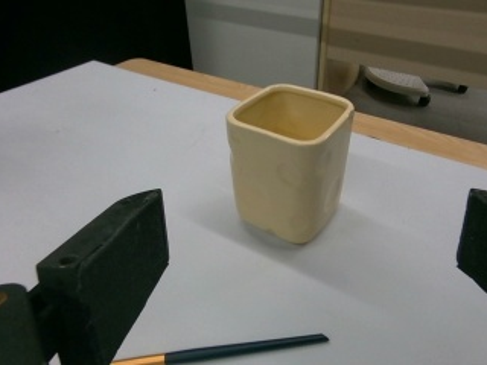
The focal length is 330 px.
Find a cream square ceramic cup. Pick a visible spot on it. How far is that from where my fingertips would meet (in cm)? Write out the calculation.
Where the fingertips would meet: pixel (308, 201), depth ≈ 11.2 cm
Cream square ceramic cup: pixel (291, 123), depth ≈ 30.1 cm
Ahead = object depth - fingertip depth = 30.1 - 11.2 = 18.9 cm
Right of the fingertips ≈ -0.1 cm
Down from the fingertips ≈ -6.0 cm
Total distance = sqrt(ahead^2 + right^2 + down^2) = sqrt(18.9^2 + (-0.1)^2 + (-6.0)^2) = 19.8 cm
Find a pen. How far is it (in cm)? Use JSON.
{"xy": [230, 350], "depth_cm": 21.4}
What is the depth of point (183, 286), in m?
0.255
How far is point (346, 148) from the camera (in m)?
0.267
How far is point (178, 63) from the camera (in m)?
1.687
